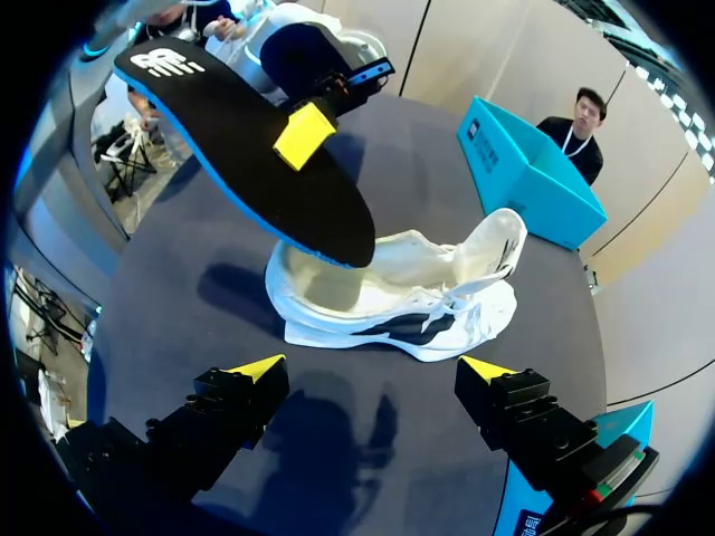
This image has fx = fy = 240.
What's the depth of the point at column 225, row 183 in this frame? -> about 0.082m
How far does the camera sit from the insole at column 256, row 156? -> about 0.099m
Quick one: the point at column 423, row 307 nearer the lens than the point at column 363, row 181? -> yep
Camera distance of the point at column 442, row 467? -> about 0.195m
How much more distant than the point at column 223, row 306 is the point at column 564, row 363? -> about 0.047m
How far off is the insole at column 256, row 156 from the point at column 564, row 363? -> about 0.486m
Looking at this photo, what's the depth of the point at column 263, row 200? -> about 0.100m
